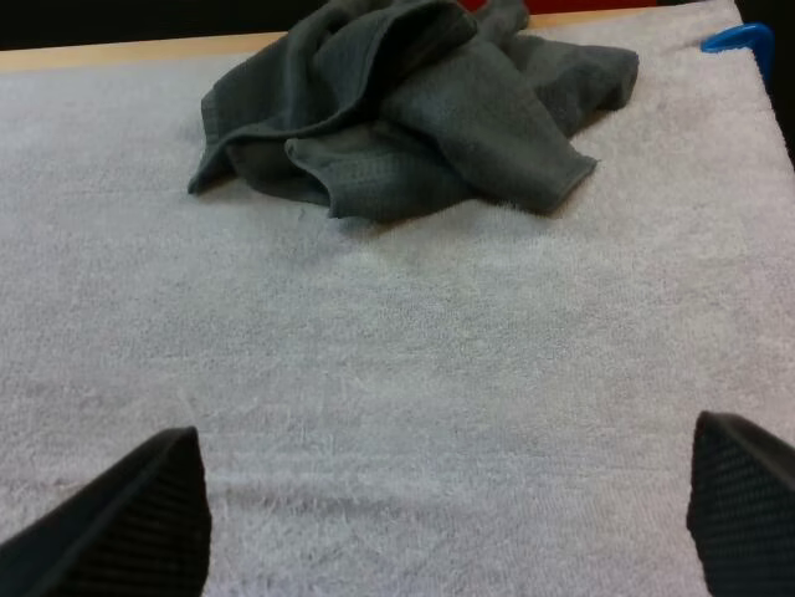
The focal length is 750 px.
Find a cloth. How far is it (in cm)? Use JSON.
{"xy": [385, 112], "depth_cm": 51.2}
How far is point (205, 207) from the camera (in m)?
0.537
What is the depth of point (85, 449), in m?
0.402
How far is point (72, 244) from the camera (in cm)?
52.8
